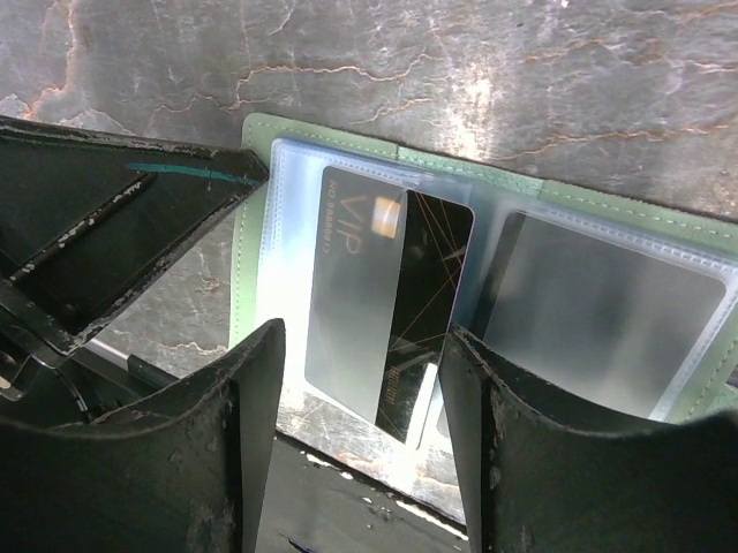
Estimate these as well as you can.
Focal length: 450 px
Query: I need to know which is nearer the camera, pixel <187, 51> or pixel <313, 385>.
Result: Of the two, pixel <187, 51> and pixel <313, 385>, the one nearest the camera is pixel <187, 51>.
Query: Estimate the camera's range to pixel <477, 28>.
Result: The depth of pixel <477, 28> is 119 millimeters.
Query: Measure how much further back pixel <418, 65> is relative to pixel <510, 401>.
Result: The difference in camera distance, pixel <418, 65> minus pixel <510, 401>, is 46 millimeters.
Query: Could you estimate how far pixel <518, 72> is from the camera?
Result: The range from the camera to pixel <518, 72> is 118 millimeters.
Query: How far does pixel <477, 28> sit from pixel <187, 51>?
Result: Straight-line distance, pixel <187, 51> to pixel <477, 28>: 107 millimeters.
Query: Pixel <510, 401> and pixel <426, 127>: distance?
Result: Pixel <426, 127> lies at a distance from pixel <510, 401> of about 85 millimeters.
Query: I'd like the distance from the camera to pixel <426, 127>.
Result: From the lens, pixel <426, 127> is about 134 millimeters away.
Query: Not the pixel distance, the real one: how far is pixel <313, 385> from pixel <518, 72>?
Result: Pixel <313, 385> and pixel <518, 72> sit about 137 millimeters from each other.
